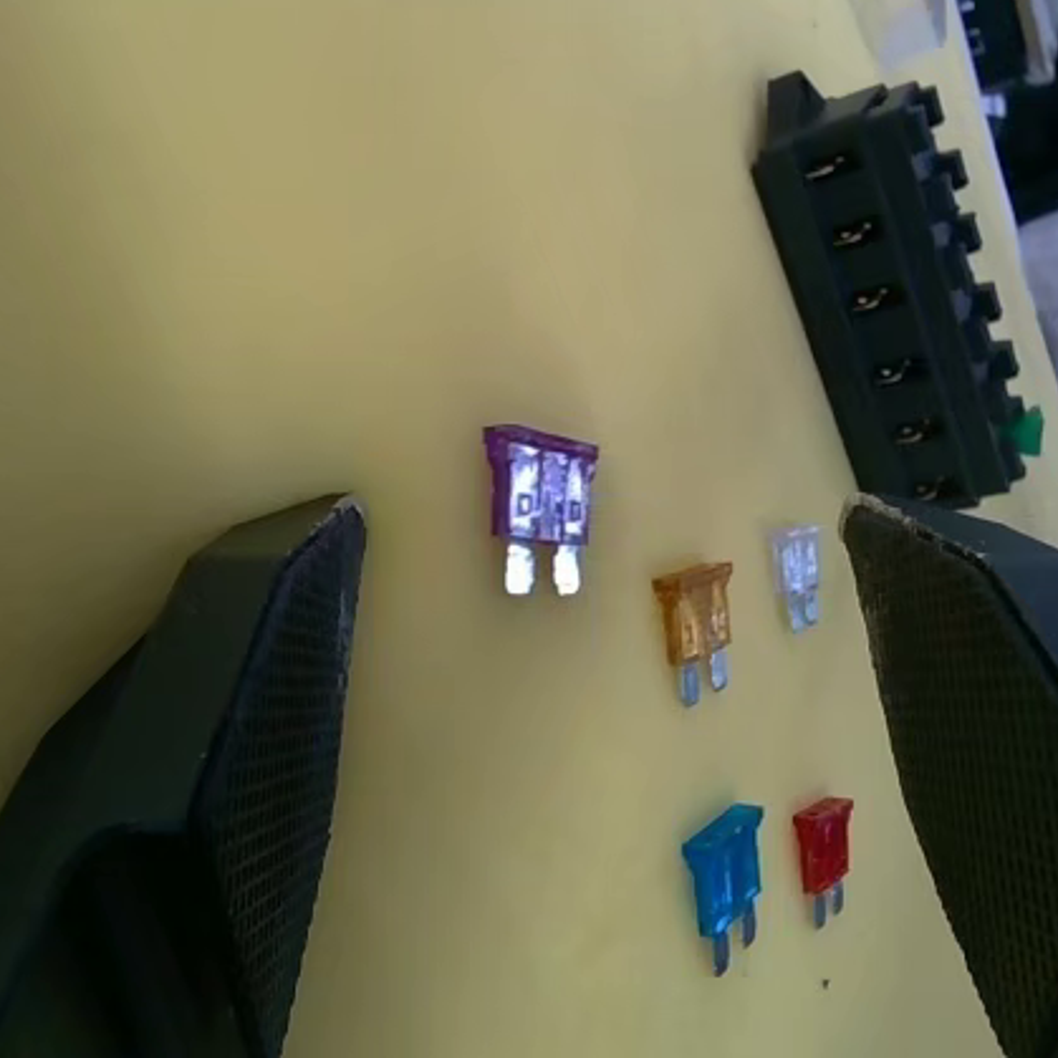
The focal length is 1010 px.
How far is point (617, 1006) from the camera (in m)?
0.119
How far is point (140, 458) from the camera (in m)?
0.082
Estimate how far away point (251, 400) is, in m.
0.092
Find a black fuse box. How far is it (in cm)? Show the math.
Location: (854, 180)
Edge pixels: (801, 314), (967, 262)
Size in pixels = sqrt((967 - 801)^2 + (314 - 262)^2) = 174 px
Physical size: about 3.8 cm
Depth = focal length * physical size / size in pixels = 1010 * 3.8 / 174 = 22.1 cm
